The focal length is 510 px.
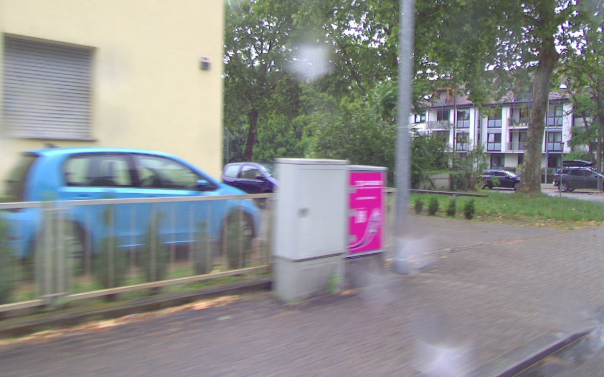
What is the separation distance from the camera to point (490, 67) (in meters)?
24.3

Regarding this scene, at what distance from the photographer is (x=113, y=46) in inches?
330

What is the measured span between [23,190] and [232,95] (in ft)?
106

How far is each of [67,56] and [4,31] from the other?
1.08 meters

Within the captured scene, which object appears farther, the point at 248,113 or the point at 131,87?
the point at 248,113

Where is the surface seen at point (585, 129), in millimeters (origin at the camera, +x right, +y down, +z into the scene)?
(27559, -5616, 50309)

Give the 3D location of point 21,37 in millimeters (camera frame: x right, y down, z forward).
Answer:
(-4339, -2246, 7603)

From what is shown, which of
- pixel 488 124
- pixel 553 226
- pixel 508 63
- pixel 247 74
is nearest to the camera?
pixel 553 226

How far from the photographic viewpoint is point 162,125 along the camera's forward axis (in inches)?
359

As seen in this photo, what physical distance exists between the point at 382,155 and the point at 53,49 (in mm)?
13964

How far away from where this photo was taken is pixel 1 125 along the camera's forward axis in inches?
295

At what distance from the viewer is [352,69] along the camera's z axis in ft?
96.4

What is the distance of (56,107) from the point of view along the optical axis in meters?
8.08

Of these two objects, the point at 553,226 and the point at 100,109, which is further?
the point at 553,226

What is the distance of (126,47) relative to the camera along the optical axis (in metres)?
8.55

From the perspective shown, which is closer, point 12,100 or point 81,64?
point 12,100

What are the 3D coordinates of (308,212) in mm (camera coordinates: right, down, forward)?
(58, 231, 5096)

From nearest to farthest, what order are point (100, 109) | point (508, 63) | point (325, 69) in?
point (100, 109) < point (508, 63) < point (325, 69)

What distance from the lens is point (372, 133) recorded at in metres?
20.2

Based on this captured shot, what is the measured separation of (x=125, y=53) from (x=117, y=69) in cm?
34

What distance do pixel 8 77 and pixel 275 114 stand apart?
39.6 m

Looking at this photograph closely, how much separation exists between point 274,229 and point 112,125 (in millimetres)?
4474

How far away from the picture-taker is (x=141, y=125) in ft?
28.9
